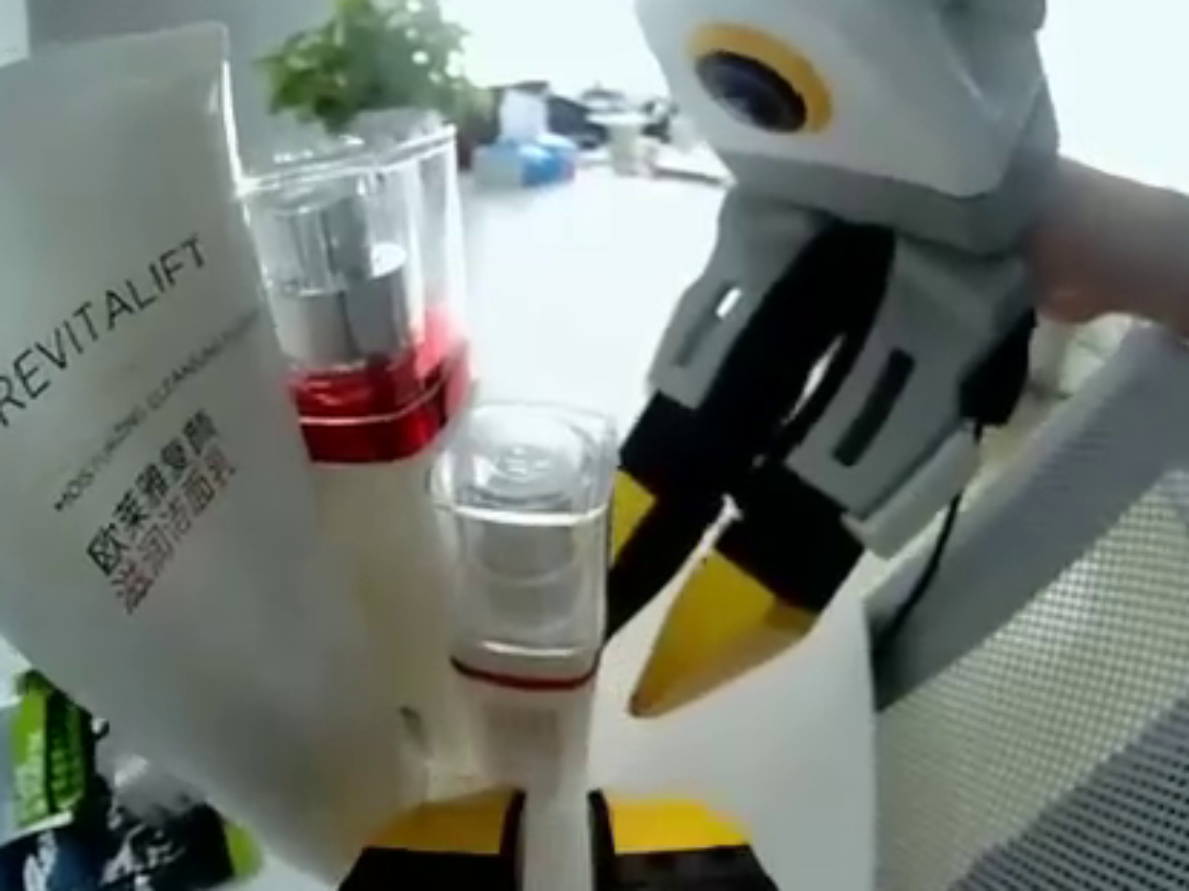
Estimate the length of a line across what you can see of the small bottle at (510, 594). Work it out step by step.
Actual size ≈ 2.4 cm
Endpoints: (452, 590), (600, 601)
Apparent size = sqrt((600 - 452)^2 + (601 - 590)^2) = 148 px
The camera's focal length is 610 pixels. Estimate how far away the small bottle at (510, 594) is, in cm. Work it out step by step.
Distance = focal length * actual size / apparent size = 610 * 2.4 / 148 = 9.9 cm
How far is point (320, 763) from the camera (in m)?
0.09
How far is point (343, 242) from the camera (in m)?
0.08
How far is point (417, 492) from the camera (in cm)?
9.7
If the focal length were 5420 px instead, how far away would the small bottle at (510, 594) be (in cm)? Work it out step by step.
Distance = focal length * actual size / apparent size = 5420 * 2.4 / 148 = 87.9 cm
